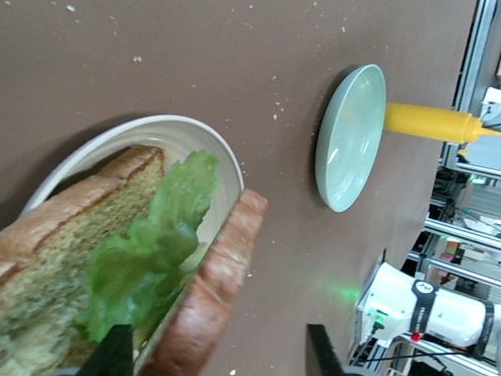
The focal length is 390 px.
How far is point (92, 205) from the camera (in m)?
0.19
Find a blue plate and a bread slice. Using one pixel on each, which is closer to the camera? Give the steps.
Blue plate: pixel (353, 122), depth ≈ 54.7 cm
Bread slice: pixel (5, 306), depth ≈ 15.4 cm
Comparison: 15.4 < 54.7
Closer: bread slice
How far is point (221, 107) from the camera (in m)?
0.31
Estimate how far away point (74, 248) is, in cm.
18.2
